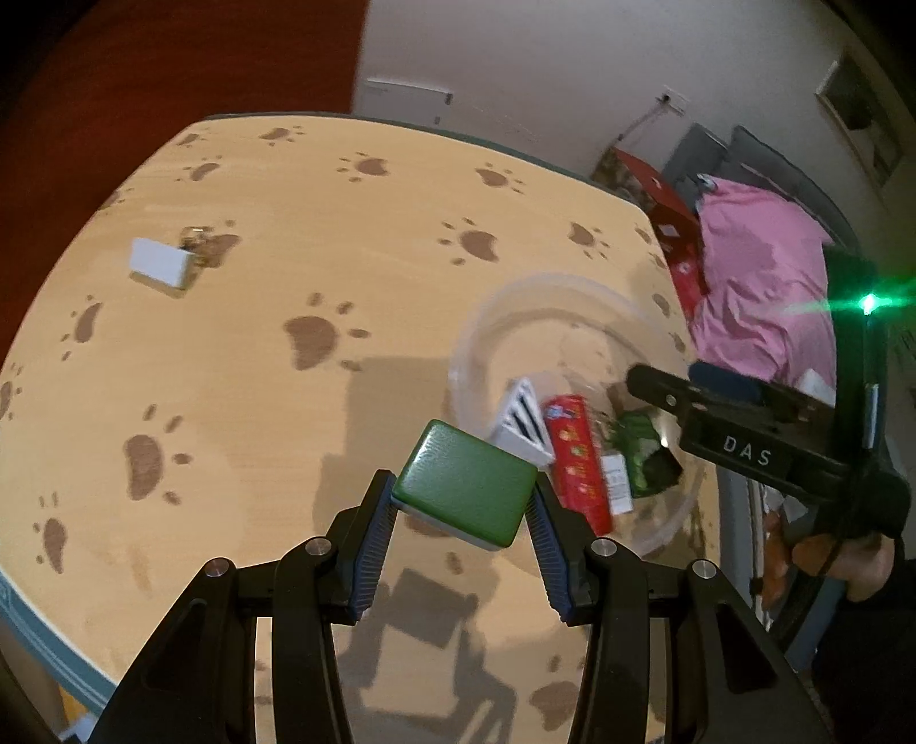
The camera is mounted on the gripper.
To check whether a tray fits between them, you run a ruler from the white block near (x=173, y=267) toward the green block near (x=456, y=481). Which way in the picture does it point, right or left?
Right.

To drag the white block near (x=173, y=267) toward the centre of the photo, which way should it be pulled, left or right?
Right.

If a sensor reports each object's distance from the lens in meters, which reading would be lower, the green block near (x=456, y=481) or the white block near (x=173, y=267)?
The green block.

